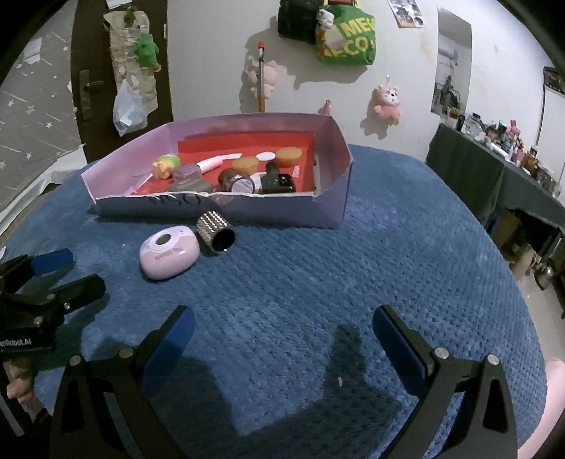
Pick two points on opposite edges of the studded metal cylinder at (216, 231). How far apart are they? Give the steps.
Real span: about 2.4 cm
Opposite edges: (204, 241), (228, 222)
Span in the image = sqrt((228 - 204)^2 + (241 - 222)^2) = 31 px
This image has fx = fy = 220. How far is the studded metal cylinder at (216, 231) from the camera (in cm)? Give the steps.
Depth = focal length * real span / span in the image = 220 * 2.4 / 31 = 17.0 cm
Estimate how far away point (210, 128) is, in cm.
33.7
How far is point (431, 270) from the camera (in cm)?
15.6
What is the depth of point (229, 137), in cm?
33.7
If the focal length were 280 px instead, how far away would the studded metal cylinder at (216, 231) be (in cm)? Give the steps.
Depth = focal length * real span / span in the image = 280 * 2.4 / 31 = 21.7 cm
